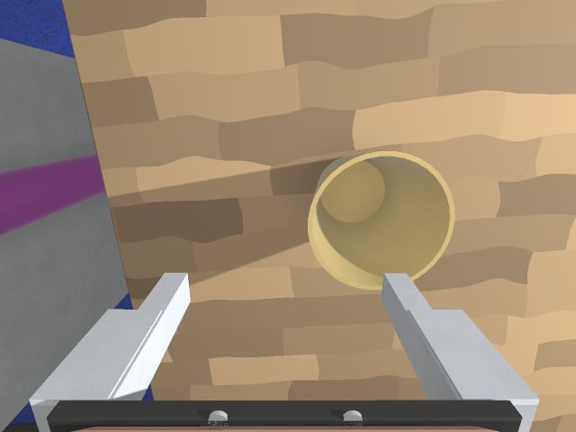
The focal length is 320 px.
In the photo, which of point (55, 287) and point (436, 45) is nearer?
point (436, 45)

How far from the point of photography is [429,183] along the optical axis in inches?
8.15

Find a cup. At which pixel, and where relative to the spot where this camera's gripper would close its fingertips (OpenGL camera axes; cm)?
[380, 218], offset (8.2, 3.3, -12.4)

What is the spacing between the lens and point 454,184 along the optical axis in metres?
0.292

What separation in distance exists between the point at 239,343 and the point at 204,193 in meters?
0.163

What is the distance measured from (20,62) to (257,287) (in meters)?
0.597

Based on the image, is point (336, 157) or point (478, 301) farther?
point (478, 301)

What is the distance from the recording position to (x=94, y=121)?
0.907ft

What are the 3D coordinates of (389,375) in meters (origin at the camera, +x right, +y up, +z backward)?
(0.110, -0.174, -0.354)

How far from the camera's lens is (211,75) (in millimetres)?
265

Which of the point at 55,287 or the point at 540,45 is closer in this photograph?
the point at 540,45

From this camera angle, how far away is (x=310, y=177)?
290mm

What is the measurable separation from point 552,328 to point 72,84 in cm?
90.8

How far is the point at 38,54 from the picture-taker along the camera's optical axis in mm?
602

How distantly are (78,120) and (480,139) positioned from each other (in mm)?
768

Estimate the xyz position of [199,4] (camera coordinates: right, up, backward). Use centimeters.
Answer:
(-6.8, 16.3, -25.1)

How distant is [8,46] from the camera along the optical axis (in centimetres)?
53.9

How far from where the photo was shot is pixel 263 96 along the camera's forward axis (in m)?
0.270
